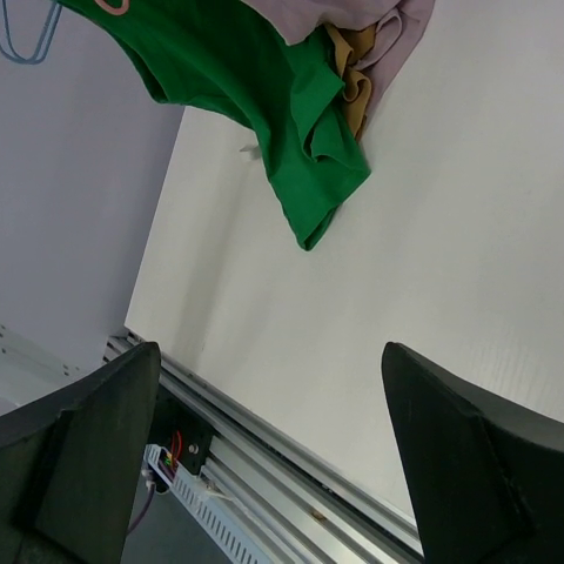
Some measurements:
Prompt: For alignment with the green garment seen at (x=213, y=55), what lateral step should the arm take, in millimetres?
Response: left: 63

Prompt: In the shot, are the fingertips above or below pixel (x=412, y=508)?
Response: above

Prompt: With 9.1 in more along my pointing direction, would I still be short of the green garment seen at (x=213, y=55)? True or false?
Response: true

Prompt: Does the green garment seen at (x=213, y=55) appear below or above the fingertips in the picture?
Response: above

